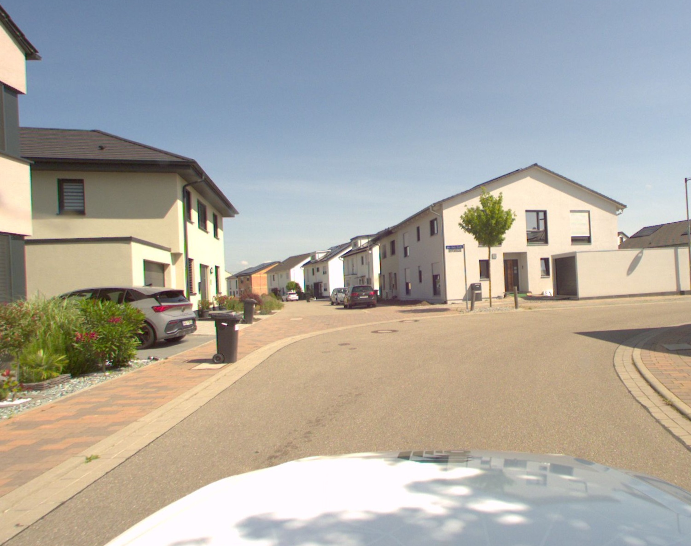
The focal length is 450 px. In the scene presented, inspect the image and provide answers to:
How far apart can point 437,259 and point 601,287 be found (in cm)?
1004

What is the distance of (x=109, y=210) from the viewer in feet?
59.5

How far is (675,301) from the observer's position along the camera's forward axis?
59.0 feet

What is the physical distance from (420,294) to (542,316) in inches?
663

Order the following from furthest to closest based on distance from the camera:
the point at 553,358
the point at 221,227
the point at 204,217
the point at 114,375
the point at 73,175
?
the point at 221,227 → the point at 204,217 → the point at 73,175 → the point at 114,375 → the point at 553,358

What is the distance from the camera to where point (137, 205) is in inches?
718

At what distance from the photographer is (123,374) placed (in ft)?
27.7

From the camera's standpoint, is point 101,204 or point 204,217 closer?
point 101,204

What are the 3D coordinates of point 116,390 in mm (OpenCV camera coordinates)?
(-3236, 1703, 7286)

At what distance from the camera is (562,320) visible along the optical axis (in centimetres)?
1379

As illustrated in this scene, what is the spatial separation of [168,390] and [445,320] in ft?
35.5

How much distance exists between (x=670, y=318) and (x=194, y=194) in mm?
19569

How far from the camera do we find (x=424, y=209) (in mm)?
27547

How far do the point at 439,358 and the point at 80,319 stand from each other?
7143 mm

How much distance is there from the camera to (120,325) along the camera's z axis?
8697 millimetres

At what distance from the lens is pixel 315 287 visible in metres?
77.1

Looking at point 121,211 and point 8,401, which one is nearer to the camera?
point 8,401

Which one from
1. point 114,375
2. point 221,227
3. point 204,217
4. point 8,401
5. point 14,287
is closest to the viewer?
point 8,401

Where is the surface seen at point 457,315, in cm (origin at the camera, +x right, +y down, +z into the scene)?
(462, 169, 1744)

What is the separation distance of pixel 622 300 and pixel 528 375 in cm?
1745

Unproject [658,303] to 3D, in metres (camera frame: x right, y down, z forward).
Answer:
(14.03, 1.32, 17.74)

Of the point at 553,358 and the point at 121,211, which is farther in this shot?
the point at 121,211

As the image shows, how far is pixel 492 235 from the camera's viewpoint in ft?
61.1
